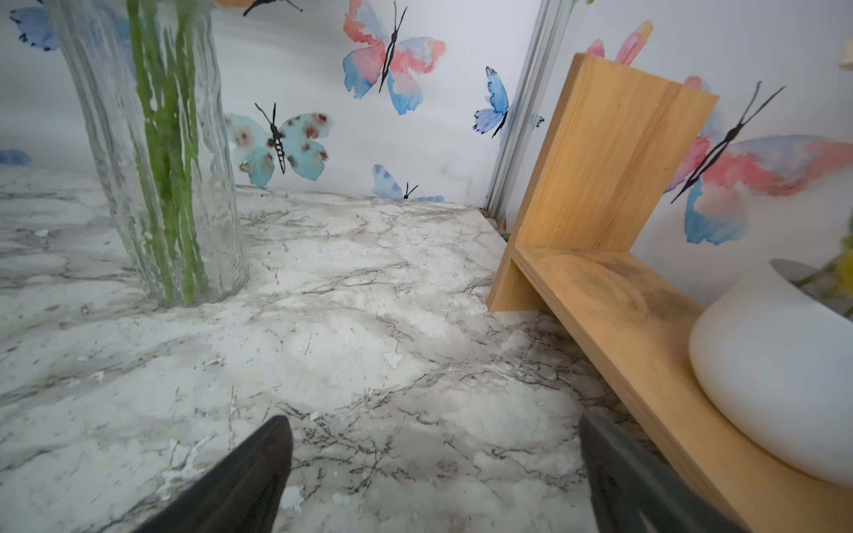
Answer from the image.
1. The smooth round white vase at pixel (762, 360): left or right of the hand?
Right
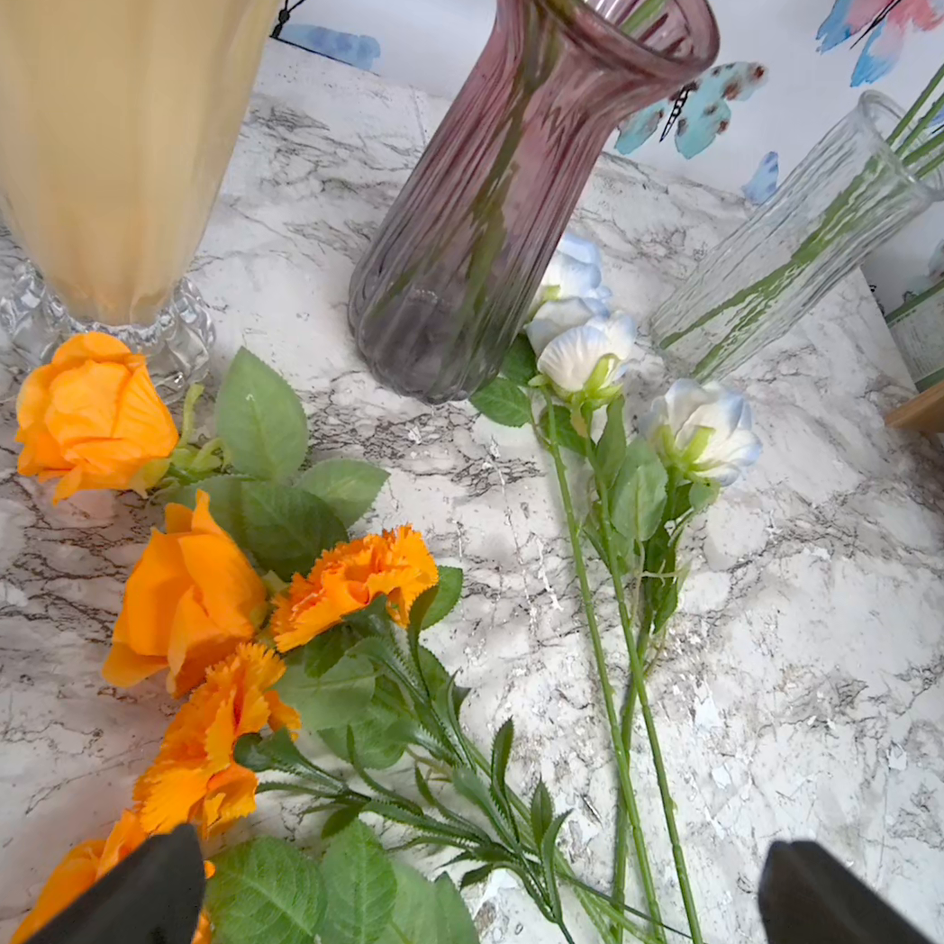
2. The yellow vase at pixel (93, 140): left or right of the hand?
Left
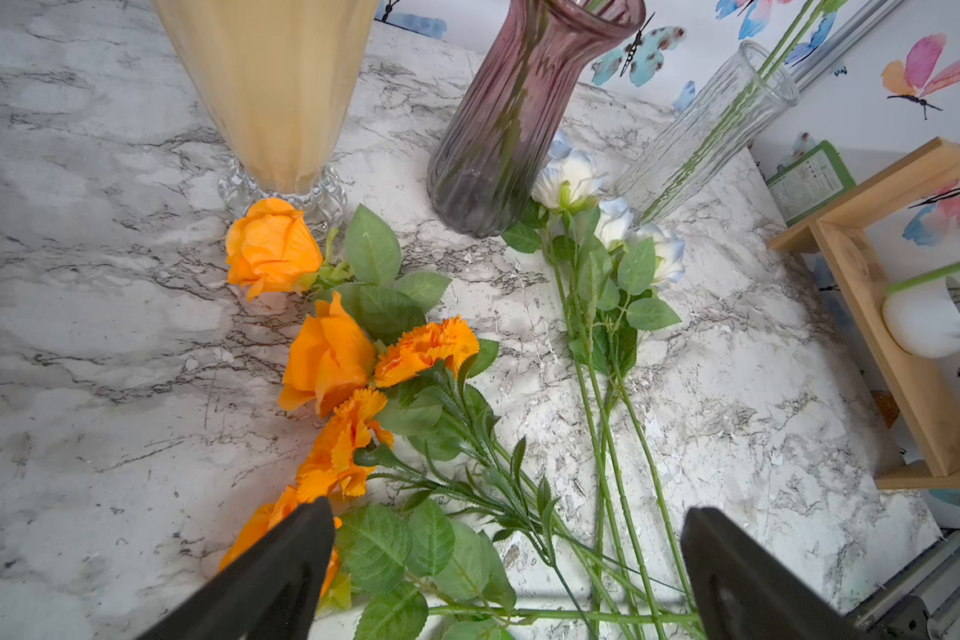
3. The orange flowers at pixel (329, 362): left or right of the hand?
Left
